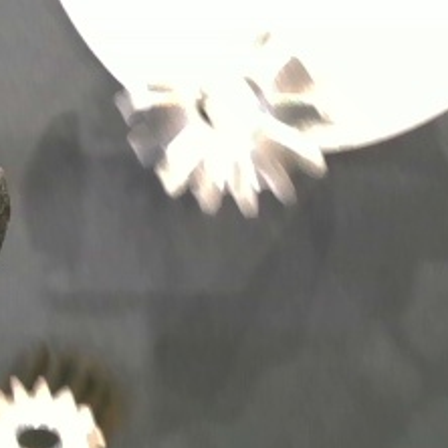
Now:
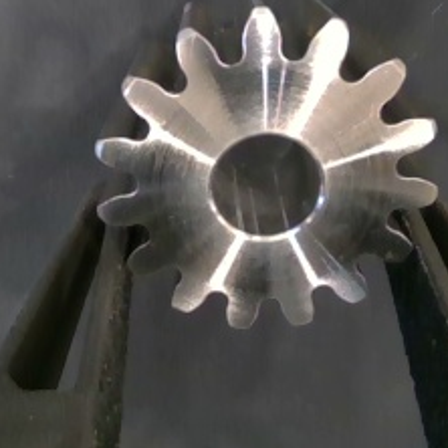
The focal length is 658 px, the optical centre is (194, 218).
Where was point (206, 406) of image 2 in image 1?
out of view
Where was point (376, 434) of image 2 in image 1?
out of view
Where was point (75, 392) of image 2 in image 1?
on the gripper
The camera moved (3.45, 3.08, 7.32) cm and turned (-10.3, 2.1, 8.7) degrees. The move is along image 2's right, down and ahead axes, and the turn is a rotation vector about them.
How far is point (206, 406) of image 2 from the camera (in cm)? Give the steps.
Match in image 1: out of view, so can't triangulate
Depth ≈ 19.7 cm
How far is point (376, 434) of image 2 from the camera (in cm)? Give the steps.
Match in image 1: out of view, so can't triangulate
Depth ≈ 20.5 cm
